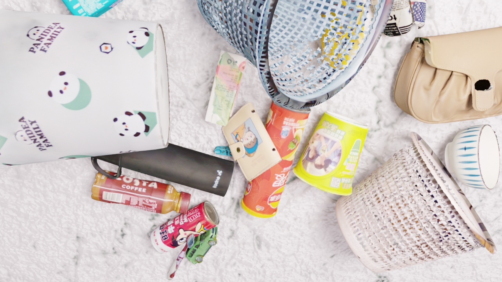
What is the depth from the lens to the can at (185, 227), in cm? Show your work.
Edge pixels: (152, 245), (216, 210)
Real size parallel to the image plane ≈ 14.3 cm
Size in the image = √((216 − 152)² + (245 − 210)²) = 73 px
Focal length ≈ 360 px
Depth = focal length × real size ÷ size in the image = 360 × 14.3 ÷ 73 = 70.5 cm
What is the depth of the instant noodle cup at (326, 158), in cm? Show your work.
Edge pixels: (350, 119), (319, 189)
Real size parallel to the image plane ≈ 13.5 cm
Size in the image = √((350 − 319)² + (189 − 119)²) = 77 px
Depth = focal length × real size ÷ size in the image = 360 × 13.5 ÷ 77 = 63.1 cm
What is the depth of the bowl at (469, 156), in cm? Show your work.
Edge pixels: (478, 125), (478, 188)
Real size parallel to the image plane ≈ 11.6 cm
Size in the image = 188 − 125 = 63 px
Depth = focal length × real size ÷ size in the image = 360 × 11.6 ÷ 63 = 66.3 cm
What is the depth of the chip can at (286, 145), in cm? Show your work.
Edge pixels: (291, 110), (257, 217)
Real size parallel to the image plane ≈ 20.3 cm
Size in the image = √((291 − 257)² + (217 − 110)²) = 112 px
Depth = focal length × real size ÷ size in the image = 360 × 20.3 ÷ 112 = 65.2 cm
